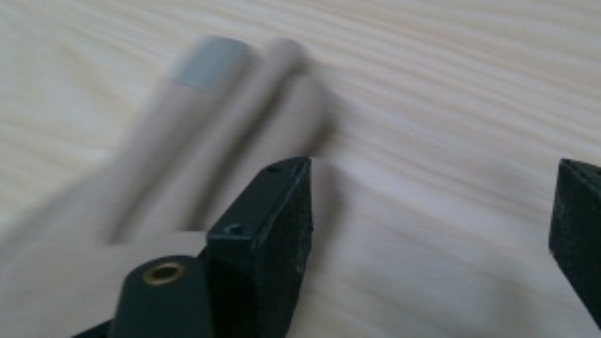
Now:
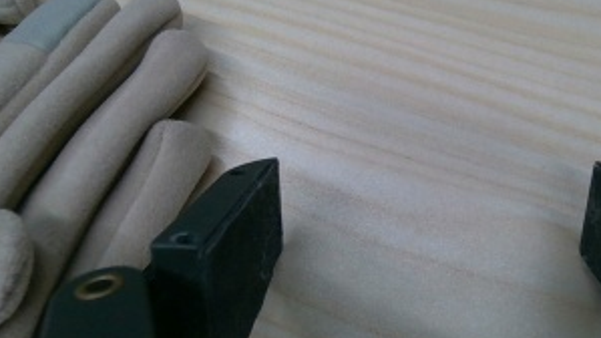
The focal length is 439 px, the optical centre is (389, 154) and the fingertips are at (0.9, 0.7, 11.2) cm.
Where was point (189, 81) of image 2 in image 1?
[318, 122]
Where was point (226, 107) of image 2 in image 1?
[347, 145]
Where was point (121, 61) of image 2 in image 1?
[265, 104]
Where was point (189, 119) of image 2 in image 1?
[320, 156]
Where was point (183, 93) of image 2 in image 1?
[314, 133]
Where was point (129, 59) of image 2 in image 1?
[270, 101]
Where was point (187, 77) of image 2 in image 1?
[319, 119]
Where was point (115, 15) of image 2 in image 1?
[256, 62]
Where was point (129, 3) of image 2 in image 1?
[269, 52]
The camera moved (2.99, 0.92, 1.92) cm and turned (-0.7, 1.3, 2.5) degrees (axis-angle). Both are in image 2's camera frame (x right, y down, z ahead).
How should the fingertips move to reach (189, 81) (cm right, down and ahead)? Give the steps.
In image 1: (318, 122)
Lens distortion: small
Without the rotation = (318, 122) rotated by (0.7, -1.3, -2.5) degrees = (306, 120)
Shift in x = 306 − 189 = 117 px
Pixels from centre = 306 − 389 = -83 px
Depth = (focal length × move right − pixels from centre × move ahead) ÷ shift = (439 × 2.99 − (-83) × 1.92) ÷ 117 = (1312.61 − (-159.36)) ÷ 117 = 1471.97 ÷ 117 = 12.6 cm
Right of the camera = (x − centre x) × depth ÷ focal length = (189 − 389) × 12.6 ÷ 439 = -5.7 cm
Down from the camera = (y − centre y) × depth ÷ focal length = (81 − 154) × 12.6 ÷ 439 = -2.1 cm
Offset = (right, down, depth) − fingertips = (-5.7, -2.1, 12.6) − (0.9, 0.7, 11.2) = (-6.6, -2.8, 1.4) cm
Would closing now pinch that exact spot? no
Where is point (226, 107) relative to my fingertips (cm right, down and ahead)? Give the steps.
In image 1: (347, 145)
Lens distortion: small
Without the rotation = (347, 145) rotated by (0.7, -1.3, -2.5) degrees = (336, 142)
Shift in x = 336 − 226 = 110 px
Pixels from centre = 336 − 389 = -53 px
Depth = (focal length × move right − pixels from centre × move ahead) ÷ shift = (439 × 2.99 − (-53) × 1.92) ÷ 110 = (1312.61 − (-101.76)) ÷ 110 = 1414.37 ÷ 110 = 12.9 cm
Right of the camera = (x − centre x) × depth ÷ focal length = (226 − 389) × 12.9 ÷ 439 = -4.8 cm
Down from the camera = (y − centre y) × depth ÷ focal length = (107 − 154) × 12.9 ÷ 439 = -1.4 cm
Offset = (right, down, depth) − fingertips = (-4.8, -1.4, 12.9) − (0.9, 0.7, 11.2) = (-5.7, -2.1, 1.7) cm
Would closing now pinch that exact spot? no
